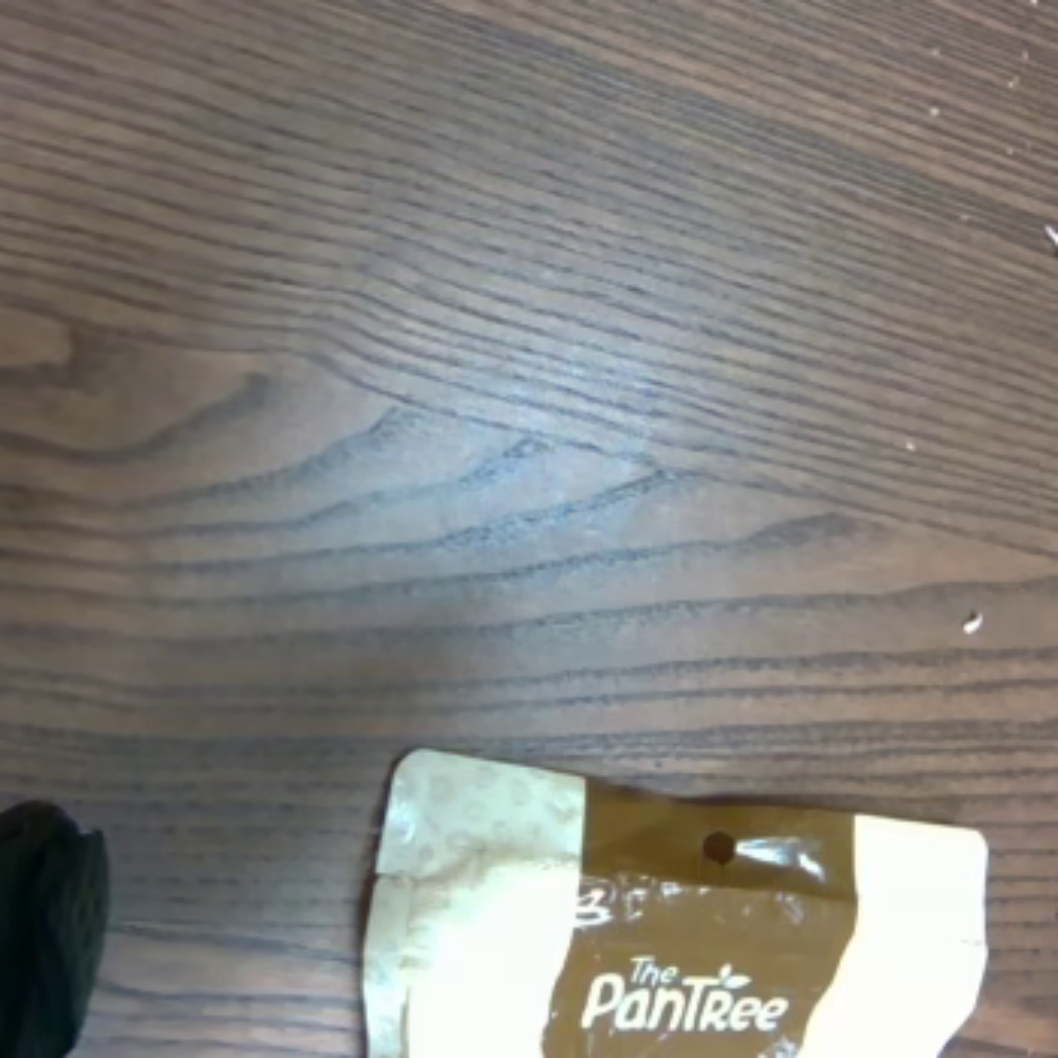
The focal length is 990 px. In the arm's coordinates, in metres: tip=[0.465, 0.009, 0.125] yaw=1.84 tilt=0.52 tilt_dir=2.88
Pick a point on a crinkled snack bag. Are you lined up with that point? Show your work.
Crinkled snack bag: at (604, 920)
Where the gripper would land: (390, 658)
Offset right in the picture ~ 0.045 m
Offset up in the picture ~ -0.057 m
Picture right, in the arm's axes = (cos(yaw), sin(yaw)) = (cos(1.84), sin(1.84)) = (-0.266, 0.964)
Picture up, in the arm's axes = (-sin(yaw), cos(yaw)) = (-0.964, -0.266)
Move = offset right * picture right + offset up * picture up = 0.045 * (-0.266, 0.964) + (-0.057) * (-0.964, -0.266) = (0.043, 0.059) m
Target = tip + move = (0.465, 0.009) + (0.043, 0.059) = (0.508, 0.068) m
Distance to move = sqrt(0.043**2 + 0.059**2) = 0.073 m
Lined up (within 0.02 m)? 0.073 >= 0.02, so no
